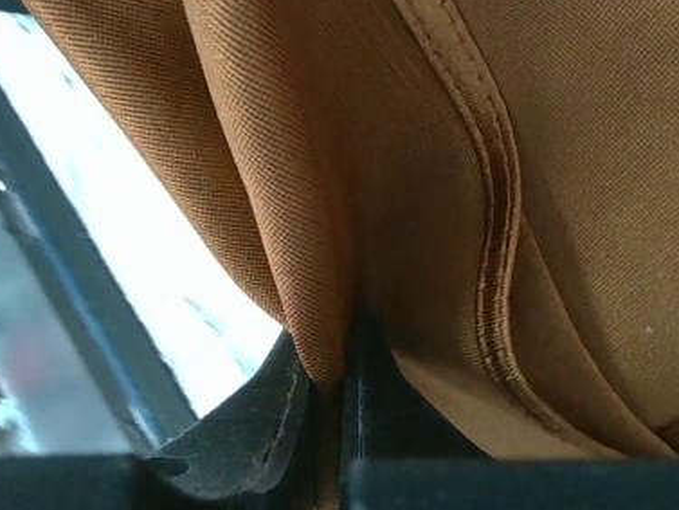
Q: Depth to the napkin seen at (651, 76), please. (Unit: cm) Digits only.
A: 9.6
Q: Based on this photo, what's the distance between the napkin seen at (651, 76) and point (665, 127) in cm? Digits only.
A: 0.8
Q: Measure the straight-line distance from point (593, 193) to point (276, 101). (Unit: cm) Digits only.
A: 5.2
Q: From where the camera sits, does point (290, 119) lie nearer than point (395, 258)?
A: Yes.
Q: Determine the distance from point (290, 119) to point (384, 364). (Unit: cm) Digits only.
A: 4.2
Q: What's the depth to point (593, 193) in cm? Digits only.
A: 11.0
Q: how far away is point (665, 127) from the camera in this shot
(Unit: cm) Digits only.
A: 9.8
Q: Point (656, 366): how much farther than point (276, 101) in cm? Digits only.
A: 2.2
